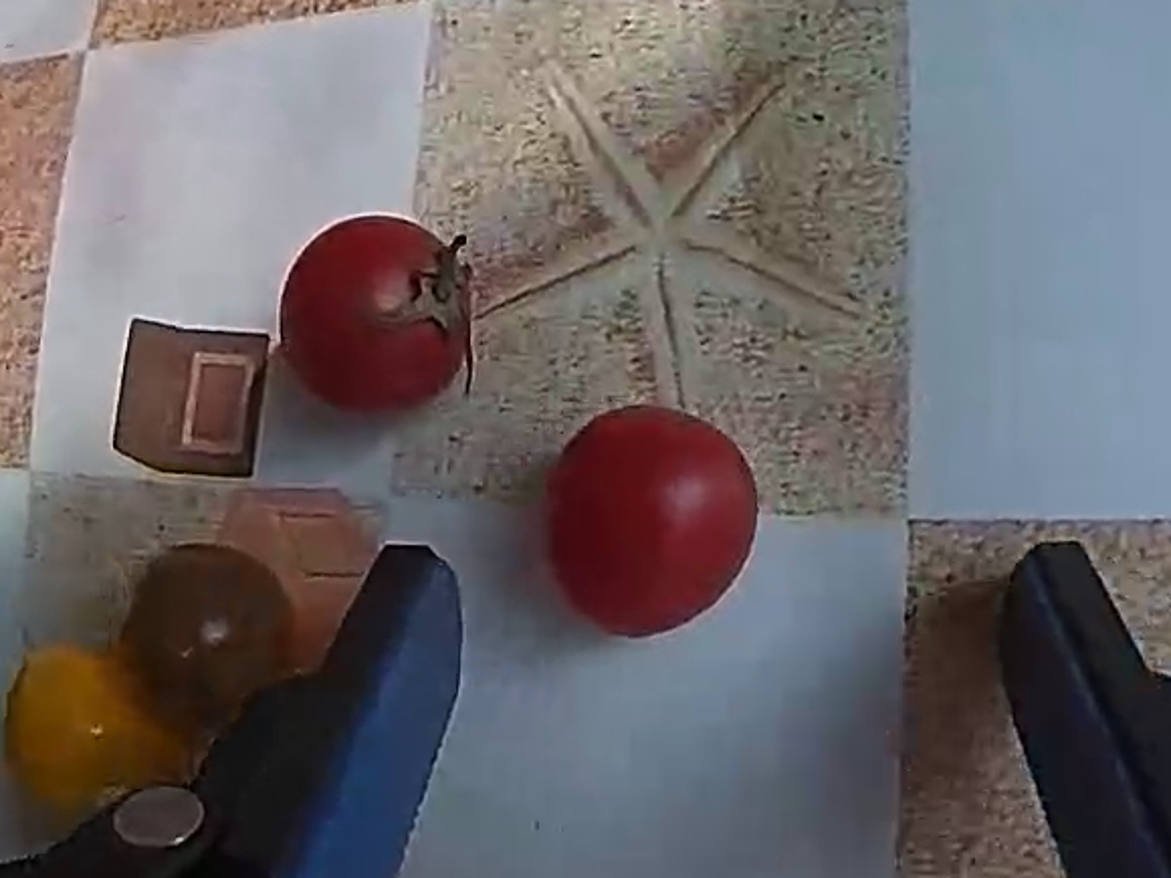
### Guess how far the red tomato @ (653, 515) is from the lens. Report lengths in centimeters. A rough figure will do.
12 centimeters or so.

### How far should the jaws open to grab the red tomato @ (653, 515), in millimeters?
Around 22 millimeters, I'd say.

